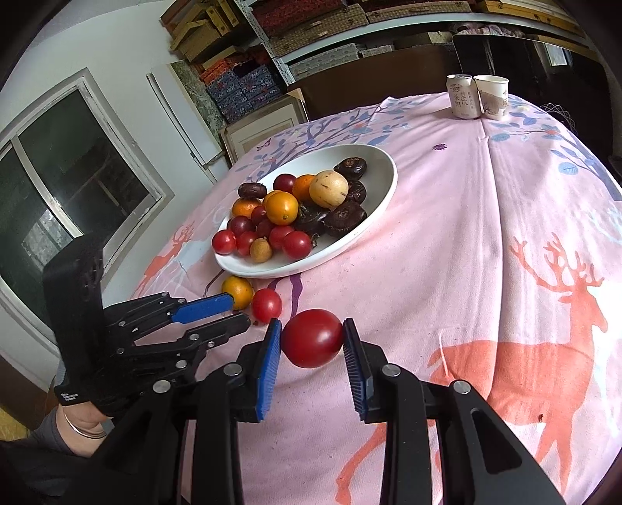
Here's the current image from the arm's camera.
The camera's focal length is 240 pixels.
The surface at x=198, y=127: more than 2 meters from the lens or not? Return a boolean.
false
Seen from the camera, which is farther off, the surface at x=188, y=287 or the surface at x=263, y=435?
surface at x=188, y=287
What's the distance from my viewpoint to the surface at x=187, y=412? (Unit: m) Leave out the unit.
0.061
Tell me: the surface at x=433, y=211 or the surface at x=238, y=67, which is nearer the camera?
surface at x=433, y=211
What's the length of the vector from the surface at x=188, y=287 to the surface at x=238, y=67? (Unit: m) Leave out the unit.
1.623
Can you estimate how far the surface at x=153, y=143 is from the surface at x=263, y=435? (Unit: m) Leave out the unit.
1.581
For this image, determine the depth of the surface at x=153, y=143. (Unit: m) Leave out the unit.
1.081
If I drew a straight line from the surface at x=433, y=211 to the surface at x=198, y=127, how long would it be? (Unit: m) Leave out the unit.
1.667
